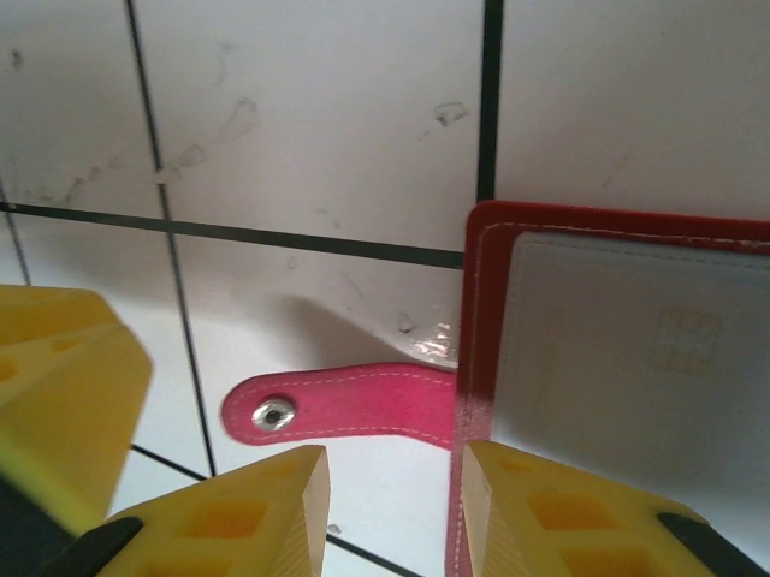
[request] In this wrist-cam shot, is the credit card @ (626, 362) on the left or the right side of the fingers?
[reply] Easy: right.
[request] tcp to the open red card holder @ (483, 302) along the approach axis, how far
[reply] Looks like 0.7 inches.
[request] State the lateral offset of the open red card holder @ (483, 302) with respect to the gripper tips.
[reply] I'd say 0.7 inches right.
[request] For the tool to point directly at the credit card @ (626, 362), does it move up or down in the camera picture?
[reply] It's up.
